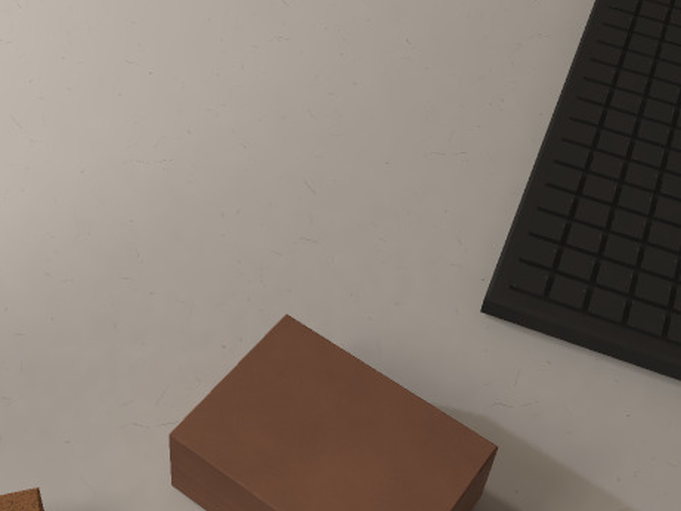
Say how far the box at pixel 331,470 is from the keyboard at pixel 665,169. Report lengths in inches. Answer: About 10.8 inches
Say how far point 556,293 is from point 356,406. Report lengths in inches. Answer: About 5.2 inches
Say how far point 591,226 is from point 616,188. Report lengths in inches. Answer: About 1.4 inches
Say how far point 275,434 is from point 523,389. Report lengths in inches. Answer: About 5.2 inches
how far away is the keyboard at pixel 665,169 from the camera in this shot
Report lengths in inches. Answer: About 23.5 inches
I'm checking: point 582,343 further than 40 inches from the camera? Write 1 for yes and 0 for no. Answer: 0
